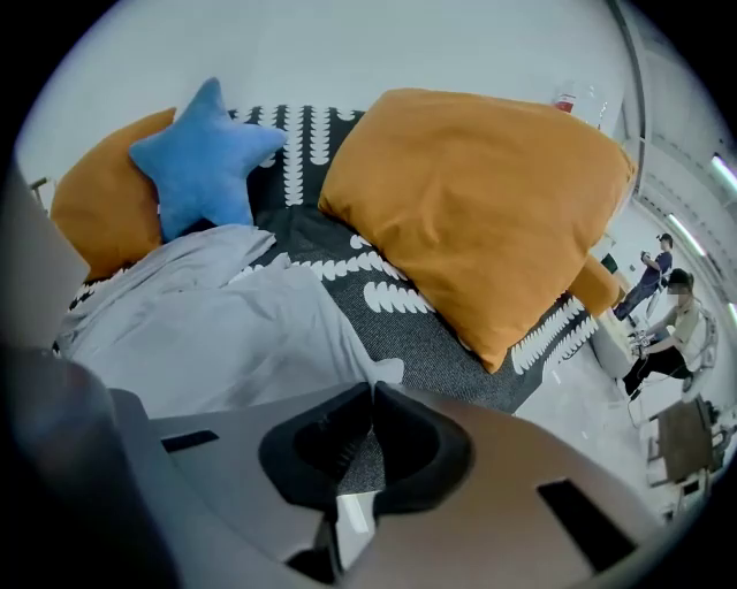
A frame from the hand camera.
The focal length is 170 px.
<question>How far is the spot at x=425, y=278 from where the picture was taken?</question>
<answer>219mm</answer>
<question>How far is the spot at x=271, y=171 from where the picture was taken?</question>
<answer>364mm</answer>
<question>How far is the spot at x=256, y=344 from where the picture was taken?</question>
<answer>155mm</answer>
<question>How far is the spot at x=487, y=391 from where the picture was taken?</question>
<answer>174mm</answer>
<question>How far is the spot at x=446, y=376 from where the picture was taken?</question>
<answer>172mm</answer>
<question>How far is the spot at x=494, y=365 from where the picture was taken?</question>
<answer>181mm</answer>
